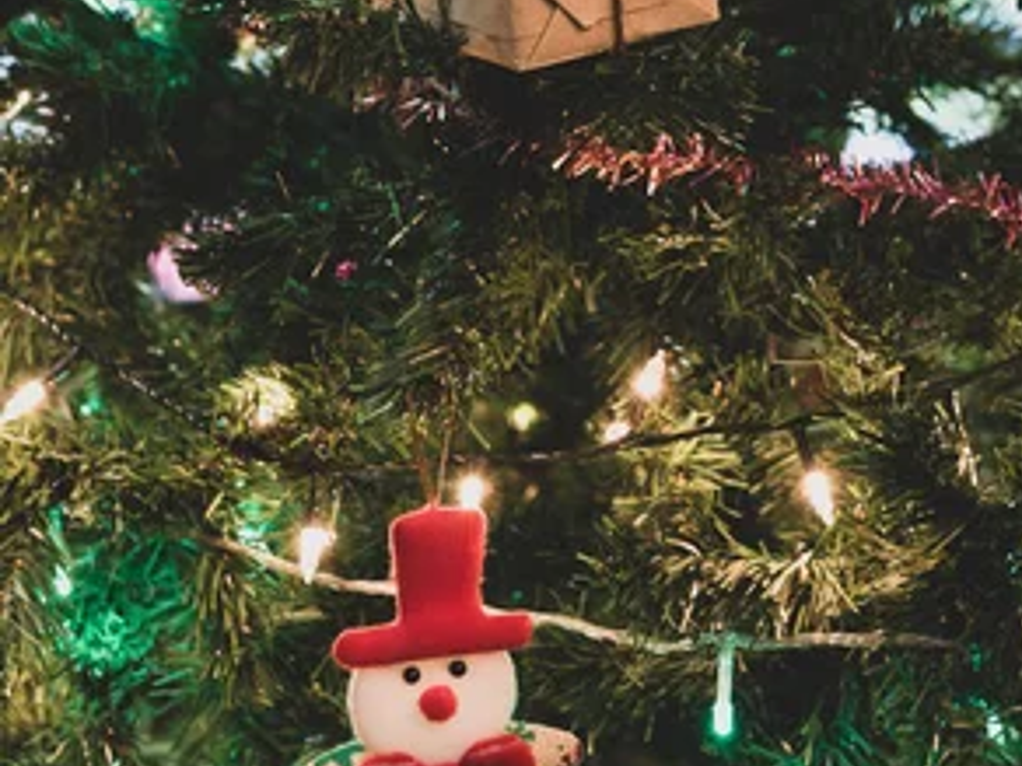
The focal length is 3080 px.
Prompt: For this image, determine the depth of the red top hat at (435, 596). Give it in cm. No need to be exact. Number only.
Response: 82

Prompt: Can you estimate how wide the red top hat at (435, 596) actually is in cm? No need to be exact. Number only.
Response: 5

